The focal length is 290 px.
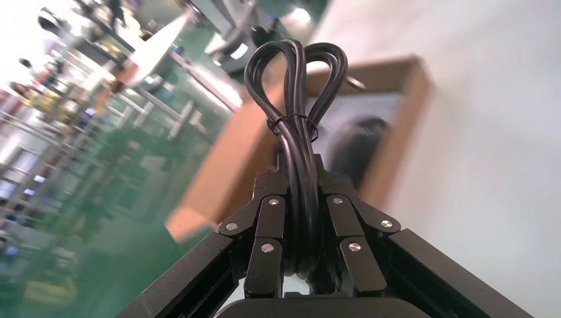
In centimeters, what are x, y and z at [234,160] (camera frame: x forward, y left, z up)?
(42.2, 6.8, 0.3)

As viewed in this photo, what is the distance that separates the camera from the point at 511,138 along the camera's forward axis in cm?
23.0

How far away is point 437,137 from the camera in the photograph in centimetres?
27.3

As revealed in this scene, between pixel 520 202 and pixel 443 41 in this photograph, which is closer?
pixel 520 202

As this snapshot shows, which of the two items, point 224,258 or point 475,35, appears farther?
point 475,35

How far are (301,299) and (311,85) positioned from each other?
1.217 feet

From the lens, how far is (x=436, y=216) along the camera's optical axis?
0.236 meters

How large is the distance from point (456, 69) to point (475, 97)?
0.155 feet

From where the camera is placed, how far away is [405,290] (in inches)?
3.87

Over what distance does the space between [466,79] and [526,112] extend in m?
0.069

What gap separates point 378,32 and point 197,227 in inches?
15.05

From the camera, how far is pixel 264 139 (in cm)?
39.8

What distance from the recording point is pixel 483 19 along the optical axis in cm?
31.2

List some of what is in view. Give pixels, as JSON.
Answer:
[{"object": "cable", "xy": [296, 99]}]

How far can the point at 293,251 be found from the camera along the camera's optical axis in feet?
0.433

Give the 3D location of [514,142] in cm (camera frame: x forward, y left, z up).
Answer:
(22.7, -18.6, 1.6)

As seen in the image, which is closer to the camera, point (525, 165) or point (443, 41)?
point (525, 165)

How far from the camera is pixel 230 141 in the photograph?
47.9cm
